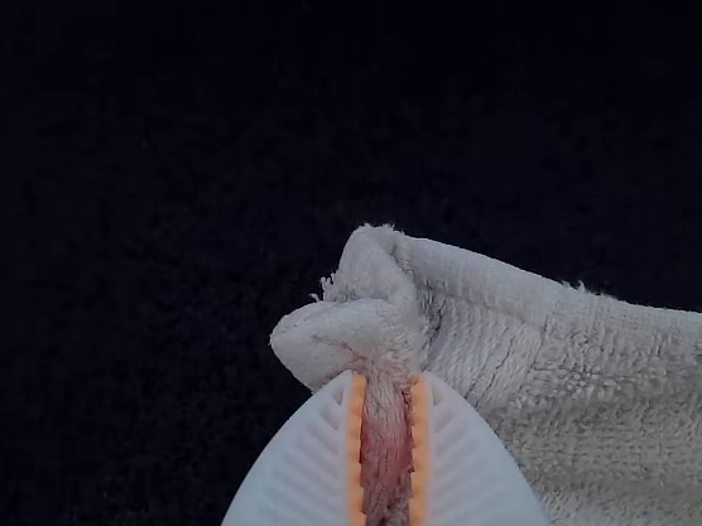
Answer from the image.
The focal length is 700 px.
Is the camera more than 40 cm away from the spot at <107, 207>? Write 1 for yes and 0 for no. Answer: 0
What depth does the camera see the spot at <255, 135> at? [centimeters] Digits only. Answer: 24.2
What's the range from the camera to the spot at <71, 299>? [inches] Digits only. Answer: 8.6
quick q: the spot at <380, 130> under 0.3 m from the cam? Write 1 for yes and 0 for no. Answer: 1
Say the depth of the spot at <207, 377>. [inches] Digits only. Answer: 8.2
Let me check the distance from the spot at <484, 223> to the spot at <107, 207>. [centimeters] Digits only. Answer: 13.1
